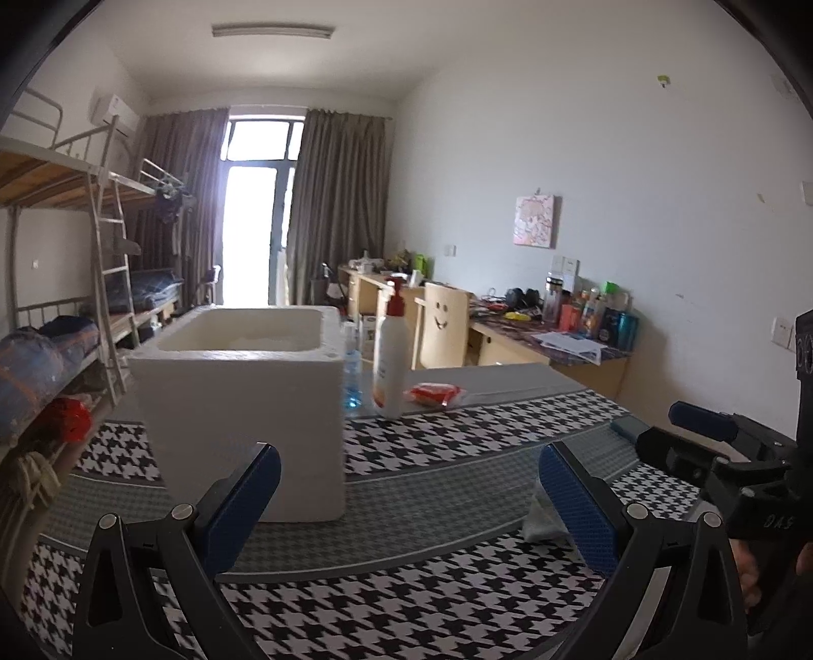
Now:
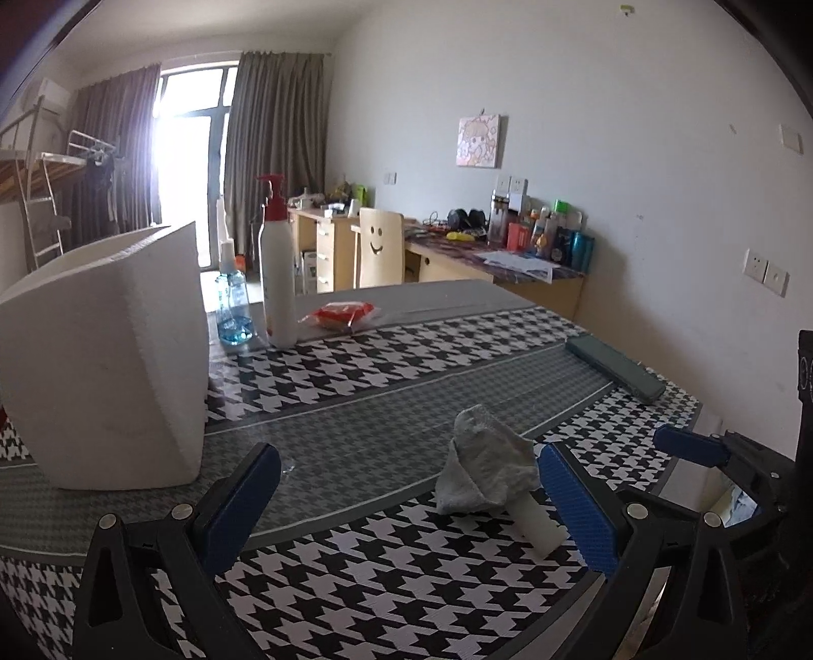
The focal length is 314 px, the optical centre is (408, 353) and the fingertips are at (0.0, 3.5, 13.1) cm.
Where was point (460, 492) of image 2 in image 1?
[541, 526]
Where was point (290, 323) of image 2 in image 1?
[399, 399]
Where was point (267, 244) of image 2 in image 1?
[387, 334]
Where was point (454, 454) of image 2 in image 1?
[535, 502]
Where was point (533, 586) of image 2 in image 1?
[585, 590]
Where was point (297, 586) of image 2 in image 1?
[431, 590]
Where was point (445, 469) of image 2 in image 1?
[530, 513]
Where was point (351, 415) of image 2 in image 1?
[456, 476]
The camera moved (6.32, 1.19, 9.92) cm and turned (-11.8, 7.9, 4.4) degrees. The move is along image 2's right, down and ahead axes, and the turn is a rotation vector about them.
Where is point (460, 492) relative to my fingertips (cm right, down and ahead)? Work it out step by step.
In image 1: (541, 526)
Lens distortion: too large to triangulate
Depth by eye: about 17.0 cm
Right of the camera: about 3.1 cm
Down from the camera: about 8.1 cm
Offset = (right, down, depth) - fingertips = (3.1, 8.1, 17.0) - (0.0, 3.5, 13.1) = (3.1, 4.6, 3.9) cm
If I closed now, would that point be between the fingertips? no
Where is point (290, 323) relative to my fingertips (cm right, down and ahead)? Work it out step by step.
In image 1: (399, 399)
Lens distortion: too large to triangulate
Depth by eye: about 33.9 cm
Right of the camera: about -13.5 cm
Down from the camera: about -3.5 cm
Offset = (right, down, depth) - fingertips = (-13.5, -3.5, 33.9) - (0.0, 3.5, 13.1) = (-13.5, -7.0, 20.8) cm
If I closed now, would that point be between the fingertips? no
